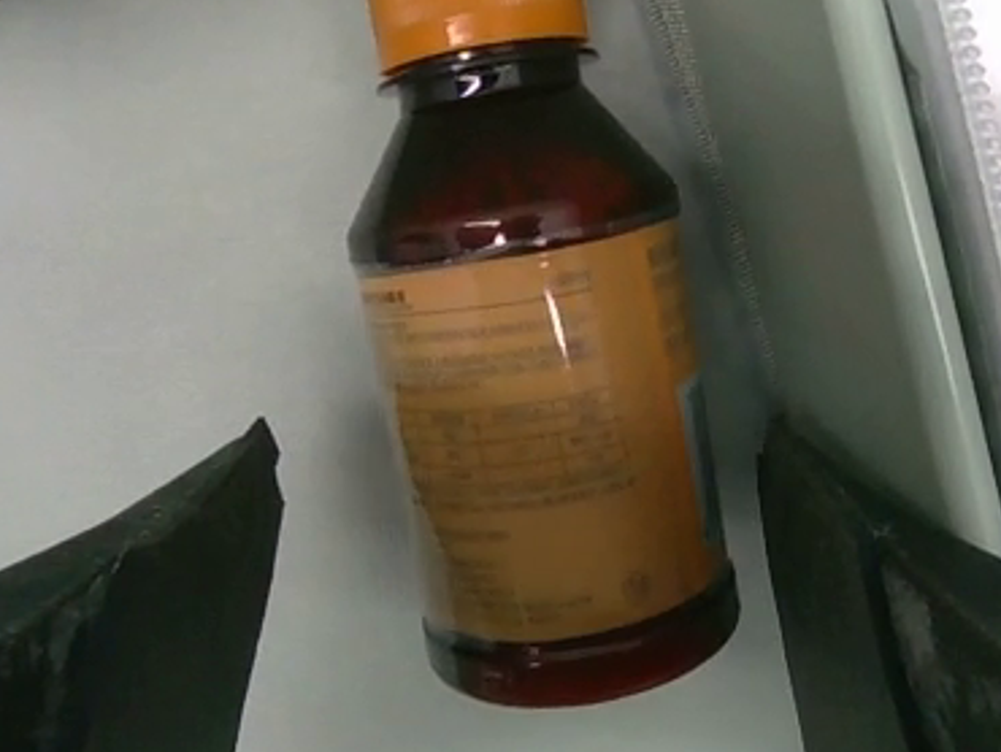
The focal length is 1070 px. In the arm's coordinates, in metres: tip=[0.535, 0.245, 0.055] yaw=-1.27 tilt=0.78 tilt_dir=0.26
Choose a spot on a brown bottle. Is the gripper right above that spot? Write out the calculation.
Brown bottle: at (534, 396)
Going straight down, the gripper lands at: (518, 459)
Offset right in the picture ≈ 0.003 m
Offset up in the picture ≈ 0.013 m
Picture right, in the arm's axes = (cos(yaw), sin(yaw)) = (cos(-1.27), sin(-1.27)) = (0.296, -0.955)
Picture up, in the arm's axes = (-sin(yaw), cos(yaw)) = (0.955, 0.296)
Move = offset right × picture right + offset up × picture up = 0.003 × (0.296, -0.955) + 0.013 × (0.955, 0.296) = (0.013, 0.001) m
Goal = tip + move = (0.535, 0.245) + (0.013, 0.001) = (0.548, 0.246) m
Distance to move = √(0.013² + 0.001²) = 0.013 m
Lined up (within 0.02 m)? 0.013 < 0.02, so yes
